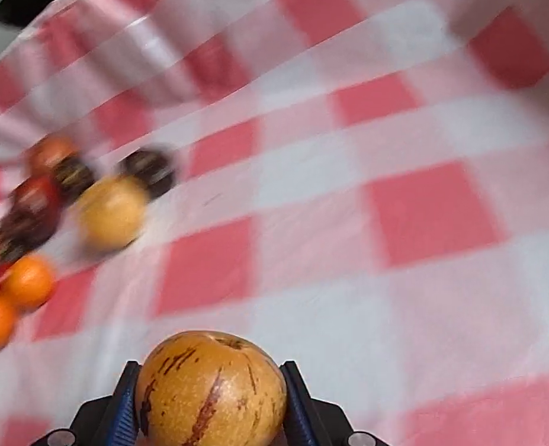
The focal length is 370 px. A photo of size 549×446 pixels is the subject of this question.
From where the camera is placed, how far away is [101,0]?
0.860ft

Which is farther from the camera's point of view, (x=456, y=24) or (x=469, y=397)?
(x=456, y=24)

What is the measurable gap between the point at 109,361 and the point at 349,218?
14.1cm

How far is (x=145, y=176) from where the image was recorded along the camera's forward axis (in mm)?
244

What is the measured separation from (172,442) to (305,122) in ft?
0.703

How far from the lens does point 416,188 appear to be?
6.64 inches

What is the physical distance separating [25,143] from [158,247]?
285 mm

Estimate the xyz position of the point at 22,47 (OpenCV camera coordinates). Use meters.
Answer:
(-0.245, -0.199, 0.283)

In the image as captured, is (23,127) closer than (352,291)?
No

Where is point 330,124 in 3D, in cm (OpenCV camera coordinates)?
(3.8, -6.5, 23.4)

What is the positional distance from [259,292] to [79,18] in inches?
11.99

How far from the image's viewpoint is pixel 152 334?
168mm

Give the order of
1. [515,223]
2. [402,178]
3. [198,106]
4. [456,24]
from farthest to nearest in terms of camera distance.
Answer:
[198,106], [456,24], [402,178], [515,223]

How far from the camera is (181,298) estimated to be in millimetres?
178

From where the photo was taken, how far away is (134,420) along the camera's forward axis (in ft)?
0.306

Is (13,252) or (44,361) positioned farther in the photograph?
(13,252)

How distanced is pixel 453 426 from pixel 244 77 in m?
0.307

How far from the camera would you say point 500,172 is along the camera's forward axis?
15.6 centimetres

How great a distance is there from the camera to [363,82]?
0.256 meters

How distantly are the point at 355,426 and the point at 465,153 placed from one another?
0.473 ft

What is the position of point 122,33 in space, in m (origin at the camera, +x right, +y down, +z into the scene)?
(-0.127, -0.180, 0.284)

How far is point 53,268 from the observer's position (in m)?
0.256

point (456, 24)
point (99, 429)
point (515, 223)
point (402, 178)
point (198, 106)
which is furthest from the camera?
point (198, 106)
